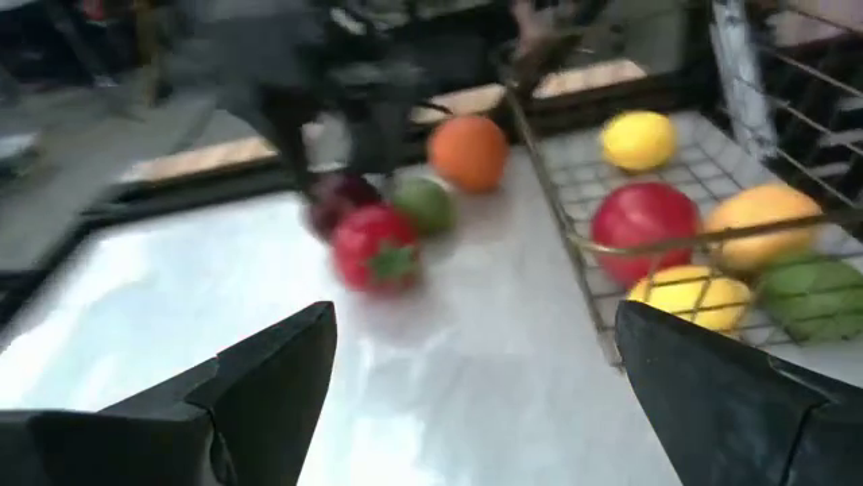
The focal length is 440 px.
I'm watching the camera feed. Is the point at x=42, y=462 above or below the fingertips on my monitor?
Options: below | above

below

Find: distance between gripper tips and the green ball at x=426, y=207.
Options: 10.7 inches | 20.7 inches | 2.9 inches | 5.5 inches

10.7 inches

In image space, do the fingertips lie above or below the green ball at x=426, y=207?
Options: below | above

below

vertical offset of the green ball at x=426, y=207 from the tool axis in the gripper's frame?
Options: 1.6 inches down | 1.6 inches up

1.6 inches down

